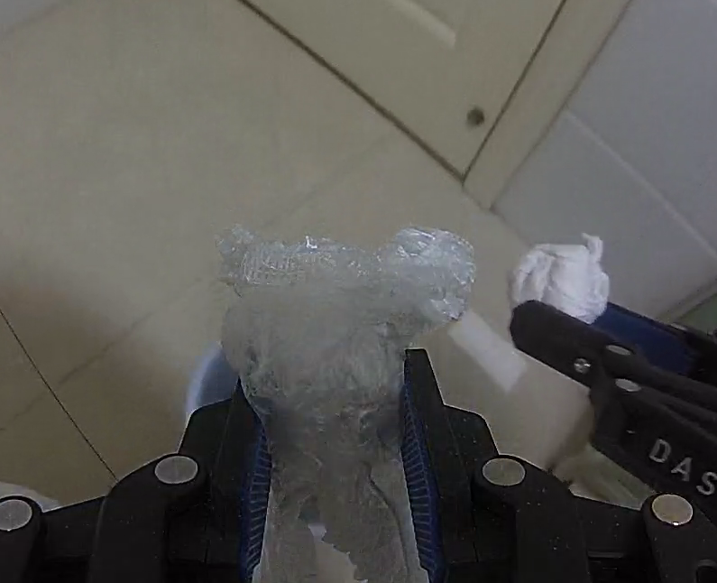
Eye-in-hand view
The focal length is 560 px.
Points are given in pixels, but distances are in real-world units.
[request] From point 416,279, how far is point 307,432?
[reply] Approximately 1.5 in
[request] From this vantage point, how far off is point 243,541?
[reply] Approximately 2.9 in
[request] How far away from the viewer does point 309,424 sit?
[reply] Approximately 4.1 in
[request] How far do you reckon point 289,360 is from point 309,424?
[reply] Approximately 0.5 in
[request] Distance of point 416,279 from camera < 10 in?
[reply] Yes
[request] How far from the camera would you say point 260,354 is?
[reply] Approximately 4.1 in
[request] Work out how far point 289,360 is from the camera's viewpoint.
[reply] Approximately 4.1 in
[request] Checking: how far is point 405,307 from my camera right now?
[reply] Approximately 4.4 in
